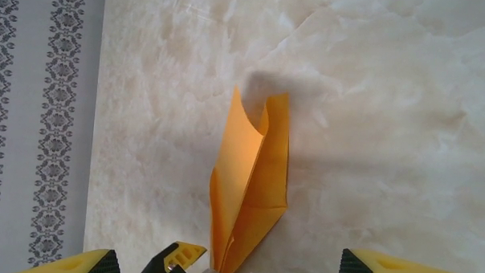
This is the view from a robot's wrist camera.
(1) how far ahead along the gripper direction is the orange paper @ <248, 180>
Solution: About 13.4 centimeters along the axis.
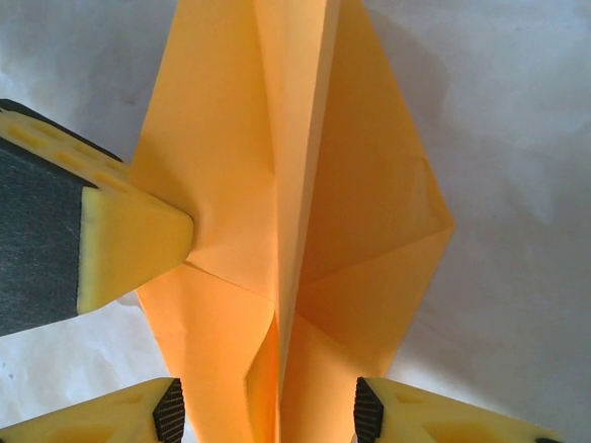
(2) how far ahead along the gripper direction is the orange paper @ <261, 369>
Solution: About 3.3 centimeters along the axis.
